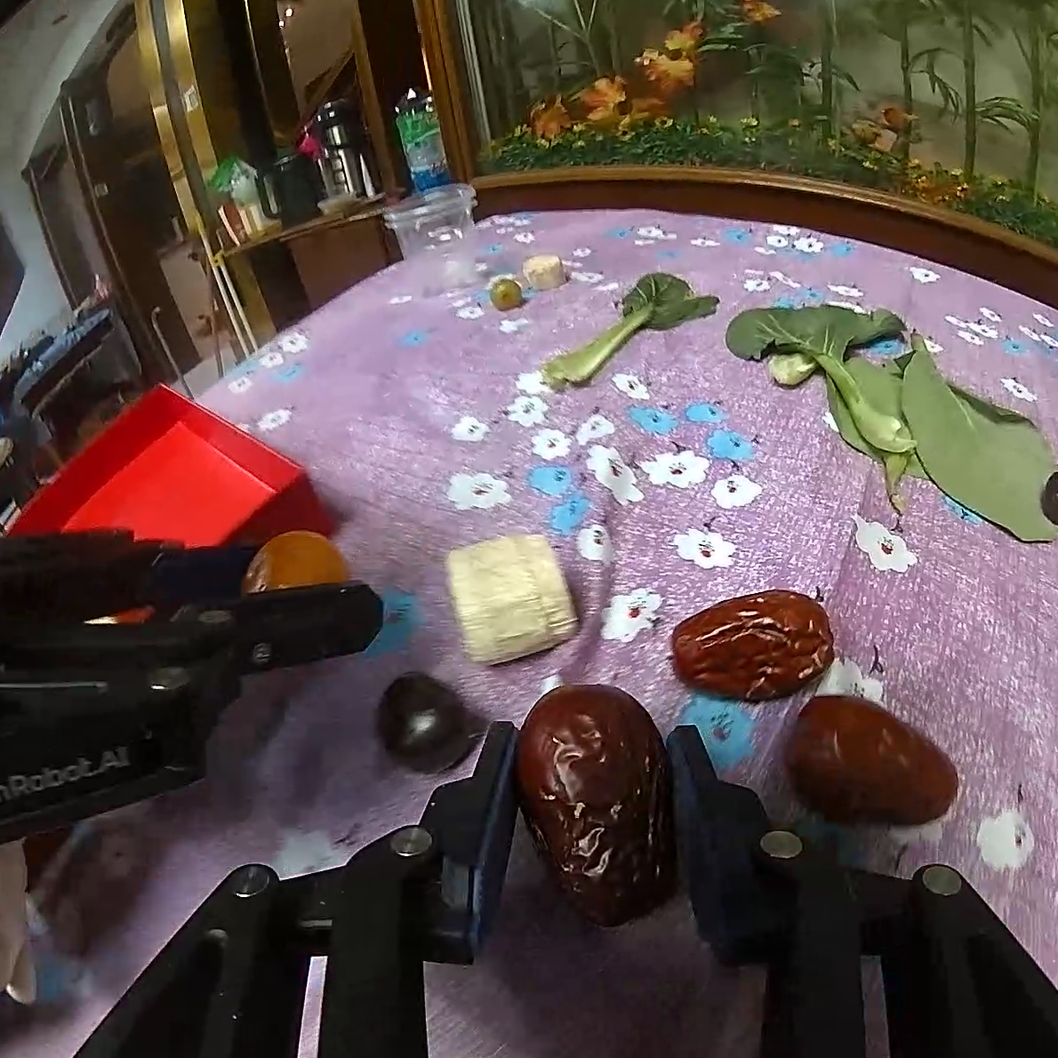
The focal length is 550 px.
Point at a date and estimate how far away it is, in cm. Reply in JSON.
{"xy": [597, 801], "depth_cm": 9.8}
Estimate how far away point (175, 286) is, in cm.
282.2
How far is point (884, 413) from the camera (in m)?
0.193
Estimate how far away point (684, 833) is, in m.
0.096
